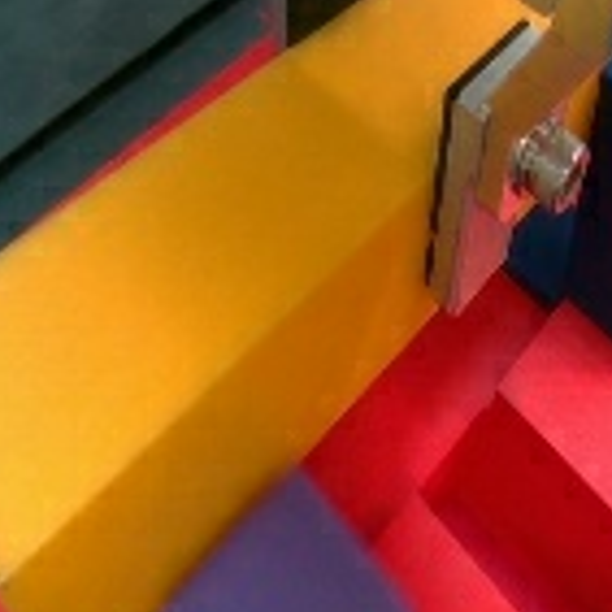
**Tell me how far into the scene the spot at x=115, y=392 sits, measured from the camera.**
About 0.095 metres

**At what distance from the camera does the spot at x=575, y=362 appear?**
About 0.192 metres

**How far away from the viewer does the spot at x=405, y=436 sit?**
About 0.197 metres

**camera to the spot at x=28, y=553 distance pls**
About 0.083 metres

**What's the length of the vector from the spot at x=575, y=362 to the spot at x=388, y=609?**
About 0.108 metres

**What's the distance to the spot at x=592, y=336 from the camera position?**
About 0.195 metres

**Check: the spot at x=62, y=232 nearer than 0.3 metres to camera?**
Yes

